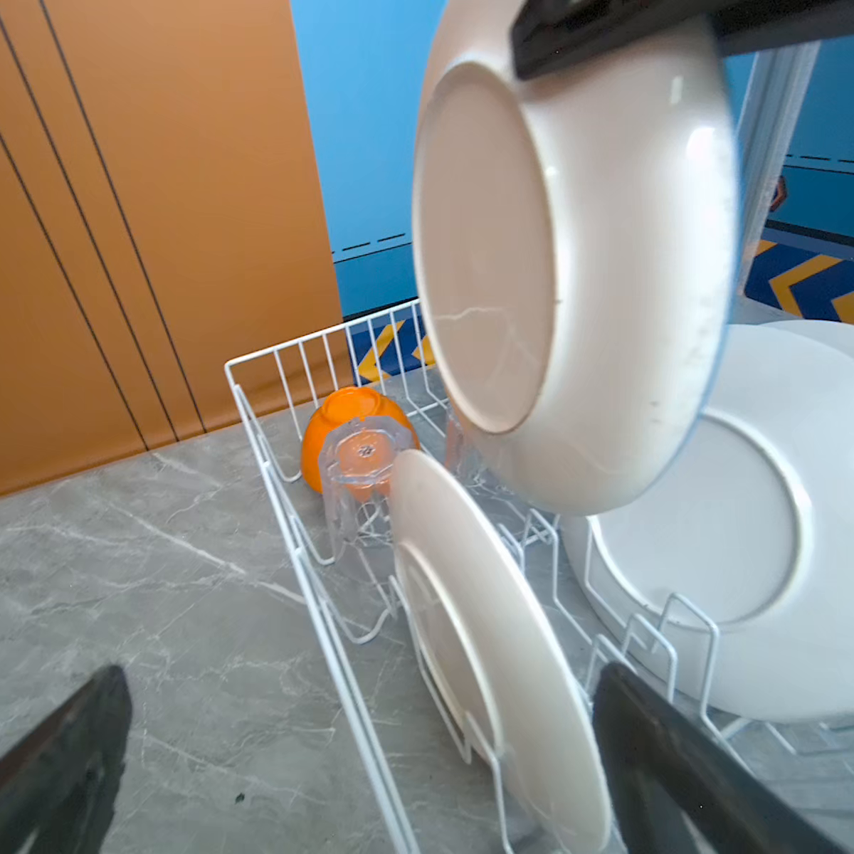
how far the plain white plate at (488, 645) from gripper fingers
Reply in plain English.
The plain white plate at (488, 645) is 103 mm away.
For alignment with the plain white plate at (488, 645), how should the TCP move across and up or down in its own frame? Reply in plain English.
The alignment correction needed for the plain white plate at (488, 645) in the gripper's frame is 48 mm to the right and 65 mm down.
